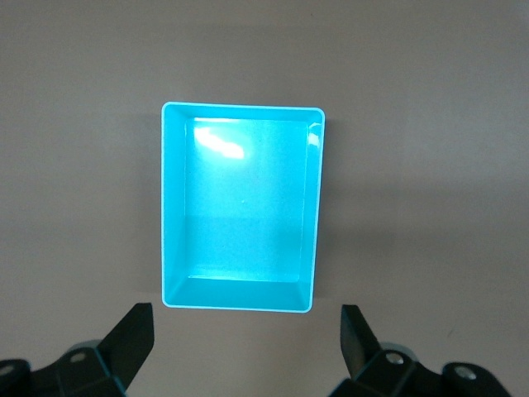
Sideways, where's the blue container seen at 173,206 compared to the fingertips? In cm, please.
14.6 centimetres to the left or so.

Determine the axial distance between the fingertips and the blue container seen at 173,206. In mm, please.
The blue container seen at 173,206 is 370 millimetres ahead.

